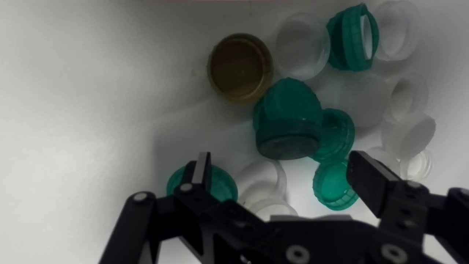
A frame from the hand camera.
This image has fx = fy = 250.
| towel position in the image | No towel in view. |
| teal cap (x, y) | (333,184) |
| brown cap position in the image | (240,67) |
